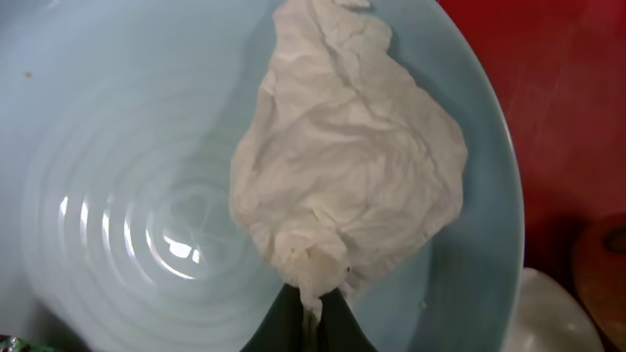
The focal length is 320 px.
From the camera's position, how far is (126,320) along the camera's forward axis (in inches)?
4.00

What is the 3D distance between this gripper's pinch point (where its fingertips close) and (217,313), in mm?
33

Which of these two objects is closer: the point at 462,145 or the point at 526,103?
the point at 462,145

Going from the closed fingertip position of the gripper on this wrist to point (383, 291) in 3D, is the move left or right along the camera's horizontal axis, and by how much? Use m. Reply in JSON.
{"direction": "right", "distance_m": 0.022}

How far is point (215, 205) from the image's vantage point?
0.098 metres

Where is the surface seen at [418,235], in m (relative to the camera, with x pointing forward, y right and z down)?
(0.089, 0.029, 0.016)

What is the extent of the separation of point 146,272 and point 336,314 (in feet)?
0.222

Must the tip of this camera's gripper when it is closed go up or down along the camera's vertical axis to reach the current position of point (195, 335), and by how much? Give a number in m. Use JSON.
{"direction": "down", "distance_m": 0.018}

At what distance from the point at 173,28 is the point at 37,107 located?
48 mm

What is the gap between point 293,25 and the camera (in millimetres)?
90

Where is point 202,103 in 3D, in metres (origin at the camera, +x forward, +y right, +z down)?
(0.097, -0.034, -0.023)

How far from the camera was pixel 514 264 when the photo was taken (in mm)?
83

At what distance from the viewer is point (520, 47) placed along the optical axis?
106mm

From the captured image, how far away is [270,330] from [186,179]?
58 millimetres

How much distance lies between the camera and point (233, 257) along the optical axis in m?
0.100

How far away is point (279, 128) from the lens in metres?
0.092

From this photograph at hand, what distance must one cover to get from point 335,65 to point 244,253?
6.3 centimetres

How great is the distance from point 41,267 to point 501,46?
165mm

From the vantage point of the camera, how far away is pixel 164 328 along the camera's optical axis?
102 mm

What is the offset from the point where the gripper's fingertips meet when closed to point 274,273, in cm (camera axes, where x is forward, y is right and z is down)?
(0.2, -1.1, -0.4)

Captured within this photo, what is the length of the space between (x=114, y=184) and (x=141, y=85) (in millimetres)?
32

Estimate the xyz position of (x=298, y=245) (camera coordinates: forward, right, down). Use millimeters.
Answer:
(88, -4, 19)

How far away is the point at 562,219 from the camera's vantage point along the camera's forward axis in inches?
4.27

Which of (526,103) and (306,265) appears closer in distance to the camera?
(306,265)
